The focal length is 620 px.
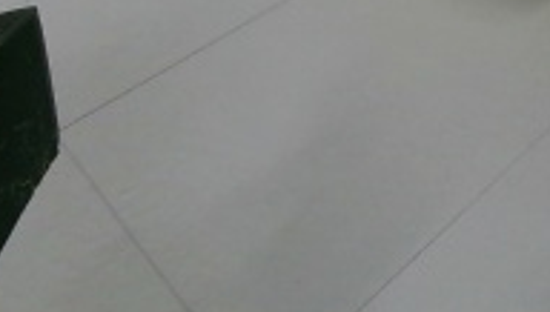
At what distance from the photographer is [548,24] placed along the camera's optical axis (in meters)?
0.223

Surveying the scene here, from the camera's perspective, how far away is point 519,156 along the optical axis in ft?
0.633

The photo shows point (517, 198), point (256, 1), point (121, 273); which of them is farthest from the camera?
point (256, 1)

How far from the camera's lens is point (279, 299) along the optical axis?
0.163m

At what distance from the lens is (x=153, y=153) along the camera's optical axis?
17.9 centimetres

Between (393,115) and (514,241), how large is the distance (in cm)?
5.1

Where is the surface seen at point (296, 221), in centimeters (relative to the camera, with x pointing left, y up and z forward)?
(-0.6, -1.8, 17.4)

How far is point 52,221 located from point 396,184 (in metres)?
0.096

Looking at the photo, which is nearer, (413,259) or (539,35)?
(413,259)

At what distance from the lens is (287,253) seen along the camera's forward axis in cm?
16.9

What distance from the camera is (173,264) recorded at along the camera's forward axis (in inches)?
6.47

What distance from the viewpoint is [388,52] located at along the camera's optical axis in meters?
0.207

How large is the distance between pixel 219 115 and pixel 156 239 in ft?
0.137

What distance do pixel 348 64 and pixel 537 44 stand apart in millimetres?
72

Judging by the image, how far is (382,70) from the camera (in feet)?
0.666

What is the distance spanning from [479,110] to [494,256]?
0.162ft

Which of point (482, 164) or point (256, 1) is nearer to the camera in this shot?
point (482, 164)

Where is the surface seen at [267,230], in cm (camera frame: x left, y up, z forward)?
(0.2, -2.0, 17.2)

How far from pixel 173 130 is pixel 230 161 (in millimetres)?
20

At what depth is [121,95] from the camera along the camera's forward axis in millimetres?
187

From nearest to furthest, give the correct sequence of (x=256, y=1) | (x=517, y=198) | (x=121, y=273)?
(x=121, y=273) < (x=517, y=198) < (x=256, y=1)

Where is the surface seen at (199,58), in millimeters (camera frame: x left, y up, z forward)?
(24, 31, 197)

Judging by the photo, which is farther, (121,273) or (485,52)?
(485,52)
